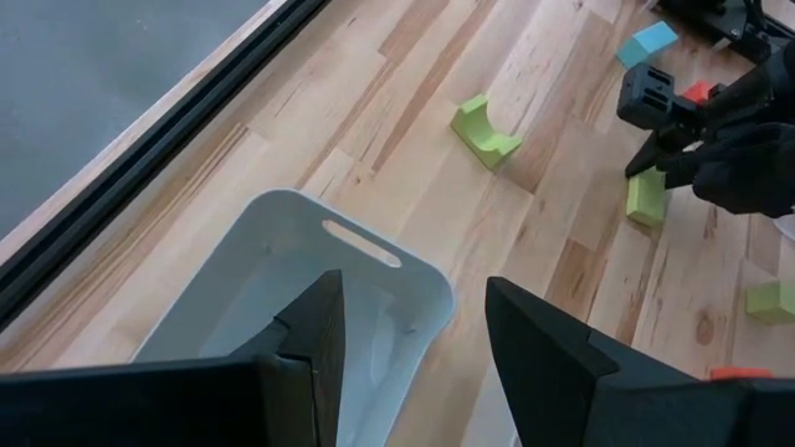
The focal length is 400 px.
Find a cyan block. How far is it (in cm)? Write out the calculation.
Pixel: (652, 39)
Edge pixels: (620, 59), (671, 29)
Apparent span = sqrt((671 - 620)^2 + (59 - 29)^2) = 59 px
Real span ≈ 6.9 cm
Distance = focal length * real span / apparent span = 400 * 6.9 / 59 = 46.8 cm
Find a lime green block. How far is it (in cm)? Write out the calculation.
Pixel: (490, 143)
Edge pixels: (462, 104), (506, 158)
Apparent span = sqrt((506 - 462)^2 + (158 - 104)^2) = 70 px
Real span ≈ 6.4 cm
Distance = focal length * real span / apparent span = 400 * 6.4 / 70 = 36.6 cm
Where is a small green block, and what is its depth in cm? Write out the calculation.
Pixel: (647, 184)
Edge pixels: (645, 170), (645, 225)
Apparent span = 225 - 170 = 55 px
Real span ≈ 5.6 cm
Distance = focal length * real span / apparent span = 400 * 5.6 / 55 = 40.7 cm
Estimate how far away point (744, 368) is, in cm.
36.6
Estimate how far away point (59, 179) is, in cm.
110.8
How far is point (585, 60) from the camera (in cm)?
46.6
